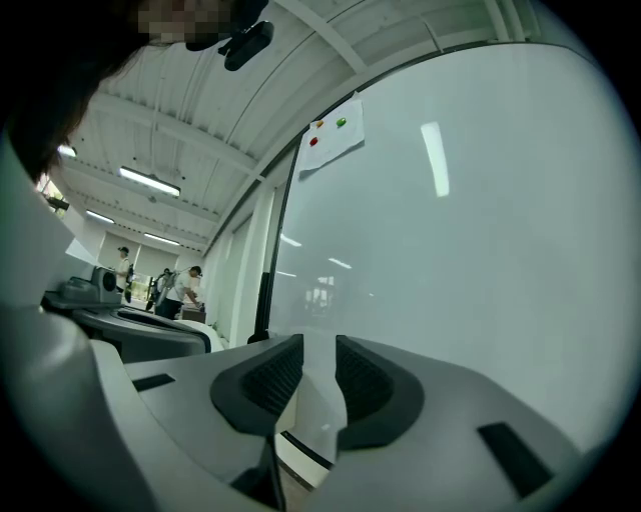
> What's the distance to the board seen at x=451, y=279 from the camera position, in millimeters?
about 115 millimeters
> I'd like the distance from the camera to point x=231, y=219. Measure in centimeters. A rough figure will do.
about 280 centimeters
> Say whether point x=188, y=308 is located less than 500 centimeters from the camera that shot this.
yep
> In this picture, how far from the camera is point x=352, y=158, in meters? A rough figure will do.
about 0.26 meters
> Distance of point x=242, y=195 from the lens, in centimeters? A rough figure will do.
about 222 centimeters
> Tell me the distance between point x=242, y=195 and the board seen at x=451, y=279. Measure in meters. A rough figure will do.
about 2.76 meters
